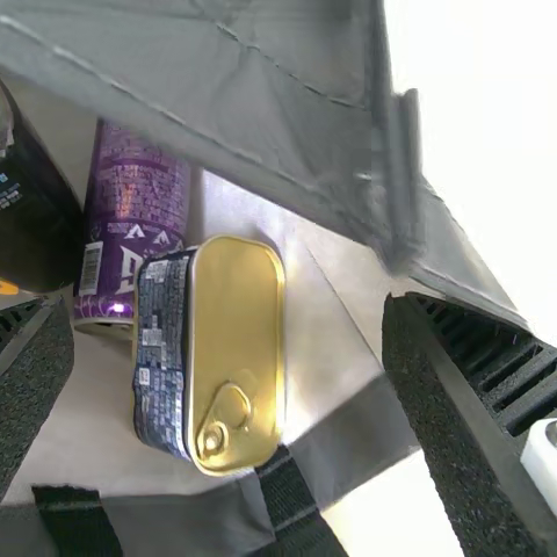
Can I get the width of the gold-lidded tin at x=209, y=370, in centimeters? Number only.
7.6
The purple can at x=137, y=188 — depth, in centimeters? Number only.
23.8
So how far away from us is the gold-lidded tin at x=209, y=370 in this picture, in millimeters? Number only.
201
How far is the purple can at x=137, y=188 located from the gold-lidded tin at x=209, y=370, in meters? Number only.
0.104
